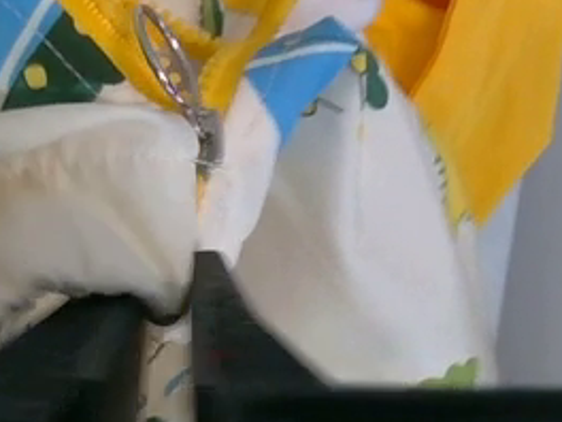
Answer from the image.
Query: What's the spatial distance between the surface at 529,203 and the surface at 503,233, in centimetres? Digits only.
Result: 10.4
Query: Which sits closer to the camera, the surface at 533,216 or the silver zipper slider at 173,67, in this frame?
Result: silver zipper slider at 173,67
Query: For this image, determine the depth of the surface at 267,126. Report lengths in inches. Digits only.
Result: 6.7
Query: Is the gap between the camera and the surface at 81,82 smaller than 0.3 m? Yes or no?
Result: yes
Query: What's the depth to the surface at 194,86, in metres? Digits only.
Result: 0.151
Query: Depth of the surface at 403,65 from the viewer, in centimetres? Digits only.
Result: 32.3
